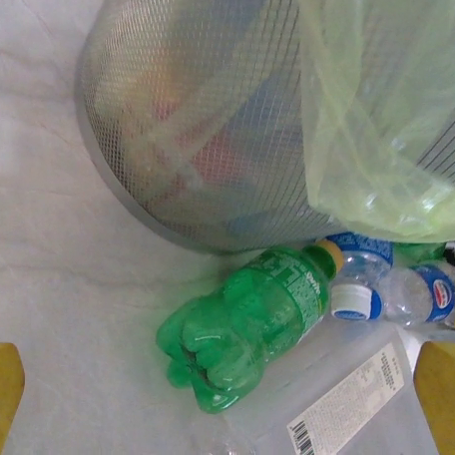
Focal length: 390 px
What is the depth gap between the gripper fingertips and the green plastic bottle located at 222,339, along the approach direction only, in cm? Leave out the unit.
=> 9.1
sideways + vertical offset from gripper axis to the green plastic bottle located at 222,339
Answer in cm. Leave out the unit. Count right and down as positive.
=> +0.3, +7.8
